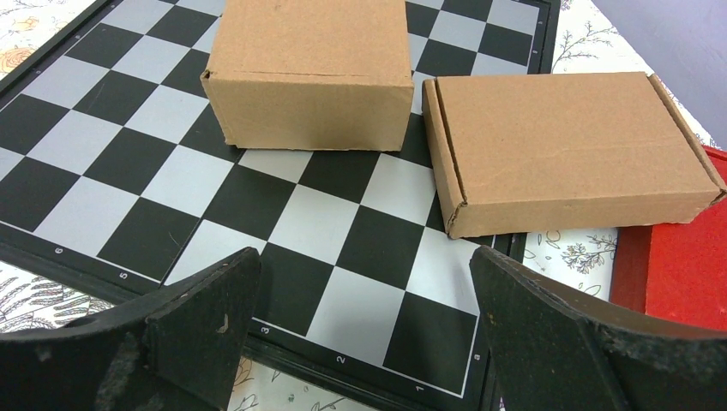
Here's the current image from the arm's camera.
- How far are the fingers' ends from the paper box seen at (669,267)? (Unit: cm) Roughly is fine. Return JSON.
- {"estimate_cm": 16}
